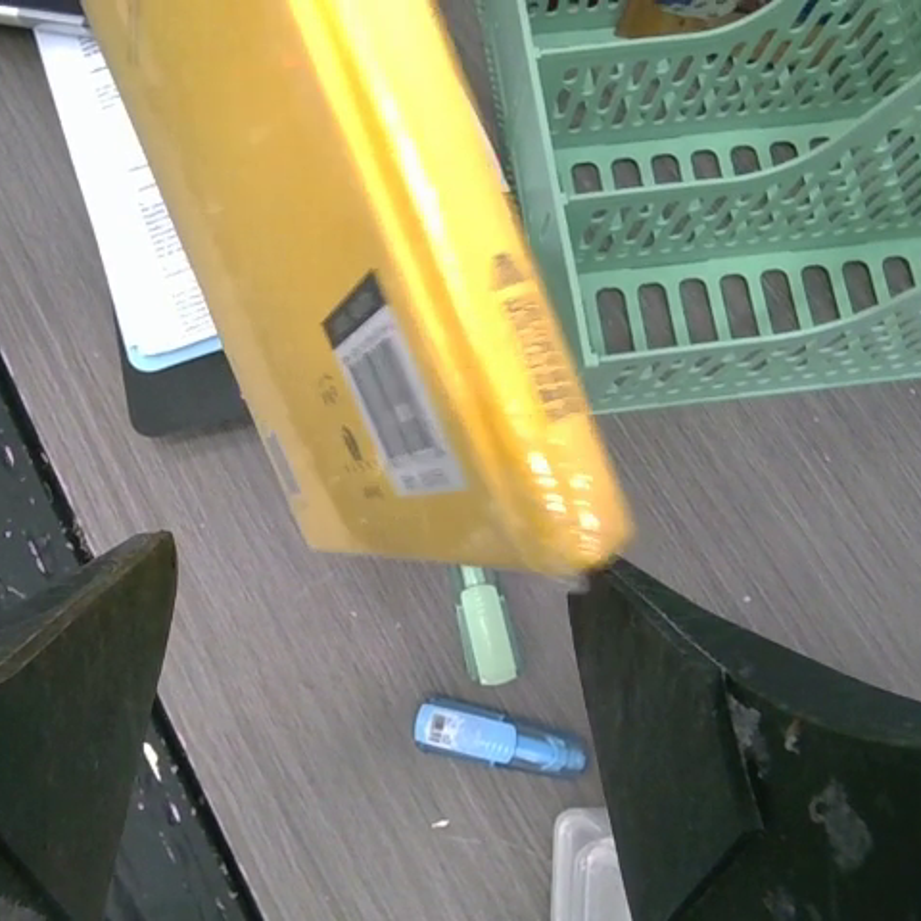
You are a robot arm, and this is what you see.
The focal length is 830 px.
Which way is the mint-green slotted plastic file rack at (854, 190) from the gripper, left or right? right
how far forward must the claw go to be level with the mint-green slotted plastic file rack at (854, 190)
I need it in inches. 11.3
